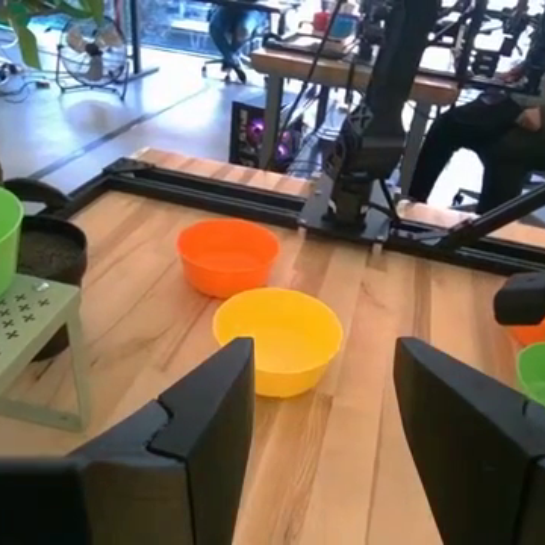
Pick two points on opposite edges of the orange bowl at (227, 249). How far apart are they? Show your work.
Actual span ≈ 11.8 cm
Edges: (184, 268), (277, 241)
Span in the image = √((277 − 184)² + (268 − 241)²) = 97 px
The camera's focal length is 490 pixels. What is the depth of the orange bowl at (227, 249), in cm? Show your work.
Depth = focal length × actual span ÷ span in the image = 490 × 11.8 ÷ 97 = 59.6 cm
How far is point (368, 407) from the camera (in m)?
0.45
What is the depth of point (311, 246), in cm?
68.6
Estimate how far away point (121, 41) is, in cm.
468.2
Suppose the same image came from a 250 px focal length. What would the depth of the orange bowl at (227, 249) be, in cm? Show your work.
Depth = focal length × actual span ÷ span in the image = 250 × 11.8 ÷ 97 = 30.4 cm
